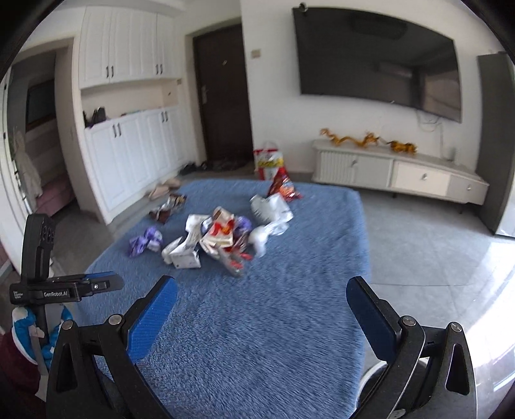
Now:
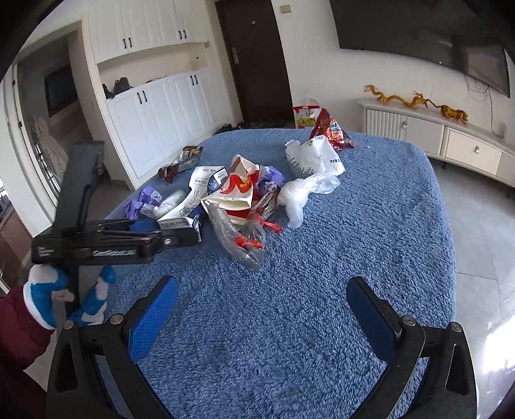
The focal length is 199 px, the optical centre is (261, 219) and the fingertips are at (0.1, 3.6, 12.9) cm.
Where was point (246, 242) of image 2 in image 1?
[235, 264]
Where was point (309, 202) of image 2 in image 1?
[268, 241]
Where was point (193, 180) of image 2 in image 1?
[188, 225]
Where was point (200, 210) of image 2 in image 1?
[198, 247]
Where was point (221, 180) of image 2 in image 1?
[208, 225]
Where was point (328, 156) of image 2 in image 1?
[280, 208]
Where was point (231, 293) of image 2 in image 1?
[226, 295]
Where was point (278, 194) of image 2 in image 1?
[249, 236]
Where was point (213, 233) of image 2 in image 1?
[210, 261]
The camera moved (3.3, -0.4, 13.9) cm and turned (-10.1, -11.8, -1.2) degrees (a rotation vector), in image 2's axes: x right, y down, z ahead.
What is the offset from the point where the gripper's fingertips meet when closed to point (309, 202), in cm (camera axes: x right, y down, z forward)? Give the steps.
In image 1: (268, 241)
Lens distortion: small
Corrected for the turn = (268, 241) rotated by (10.1, 11.8, 1.2) degrees = (310, 206)
Parallax in y = 206 - 202 = 4 px, too small to triangulate
Depth ≈ 25.1 cm
Right of the camera = (x - centre x) · depth / focal length = (309 - 261) · 25.1 / 199 = 6.1 cm
Down from the camera = (y - centre y) · depth / focal length = (202 - 219) · 25.1 / 199 = -2.1 cm
Offset = (right, down, depth) - fingertips = (6.1, -2.1, 25.1) - (0.1, 3.6, 12.9) = (6.0, -5.7, 12.2) cm
Between the fingers? no
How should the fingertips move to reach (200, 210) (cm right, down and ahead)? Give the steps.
In image 1: (198, 247)
Lens distortion: small
Corrected for the turn = (198, 247) rotated by (10.1, 11.8, 1.2) degrees = (241, 210)
Parallax in x = 241 - 200 = 41 px
Pixels from centre = 241 - 261 = -20 px
Depth = (focal length · move right - pixels from centre · move ahead) / parallax = (199 · 3.3 - (-20) · 13.9) / 41 = (656.7 - (-278)) / 41 = 934.7 / 41 = 22.8 cm
Right of the camera ≈ -7.3 cm
Down from the camera ≈ -1.1 cm
Offset = (right, down, depth) - fingertips = (-7.3, -1.1, 22.8) - (0.1, 3.6, 12.9) = (-7.4, -4.7, 9.9) cm
Between the fingers? no
